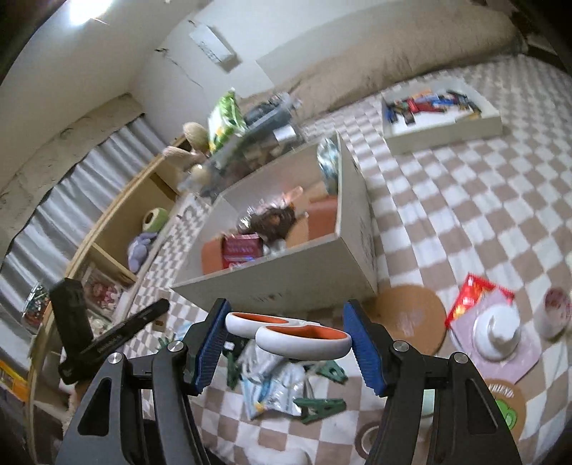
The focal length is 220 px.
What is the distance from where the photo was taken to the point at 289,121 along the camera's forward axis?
0.47 metres

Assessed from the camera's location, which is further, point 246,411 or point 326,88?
point 326,88

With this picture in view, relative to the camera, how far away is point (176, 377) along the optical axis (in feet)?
0.18

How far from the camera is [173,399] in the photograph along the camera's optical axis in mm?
46

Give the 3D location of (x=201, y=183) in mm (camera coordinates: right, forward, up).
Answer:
(-231, 540, 166)

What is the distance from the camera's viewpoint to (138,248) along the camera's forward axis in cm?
80.8

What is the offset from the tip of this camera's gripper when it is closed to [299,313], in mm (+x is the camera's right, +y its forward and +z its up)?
(15, 164, -56)

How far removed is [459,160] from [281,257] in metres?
0.35

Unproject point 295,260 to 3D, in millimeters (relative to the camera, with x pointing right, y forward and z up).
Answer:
(7, 207, -13)

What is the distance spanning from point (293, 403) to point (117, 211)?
943 millimetres

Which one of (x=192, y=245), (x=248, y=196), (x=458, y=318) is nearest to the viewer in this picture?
(x=458, y=318)

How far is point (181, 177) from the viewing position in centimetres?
115.7

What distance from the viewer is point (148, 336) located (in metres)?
0.47

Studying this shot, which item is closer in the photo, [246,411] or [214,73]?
[246,411]

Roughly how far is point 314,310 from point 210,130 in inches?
19.23

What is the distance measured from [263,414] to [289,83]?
46.64 inches

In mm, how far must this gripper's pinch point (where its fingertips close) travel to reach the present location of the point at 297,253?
75

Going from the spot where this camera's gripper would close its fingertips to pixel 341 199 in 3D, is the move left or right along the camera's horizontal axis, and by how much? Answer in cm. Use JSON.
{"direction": "right", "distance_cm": 5.1}

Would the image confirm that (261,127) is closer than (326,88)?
Yes

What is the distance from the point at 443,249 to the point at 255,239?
0.25m

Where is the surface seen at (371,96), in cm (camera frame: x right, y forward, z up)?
(32.8, 68.0, 58.9)

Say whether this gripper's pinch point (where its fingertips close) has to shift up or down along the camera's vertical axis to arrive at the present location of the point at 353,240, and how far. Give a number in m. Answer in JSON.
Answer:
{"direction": "up", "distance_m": 0.042}

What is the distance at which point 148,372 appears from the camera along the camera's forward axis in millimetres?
59

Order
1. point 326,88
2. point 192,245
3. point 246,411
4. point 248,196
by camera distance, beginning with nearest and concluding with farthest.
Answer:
point 246,411 < point 192,245 < point 248,196 < point 326,88

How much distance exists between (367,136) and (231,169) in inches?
14.36

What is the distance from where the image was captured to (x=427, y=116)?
0.39m

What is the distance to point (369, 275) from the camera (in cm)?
22.1
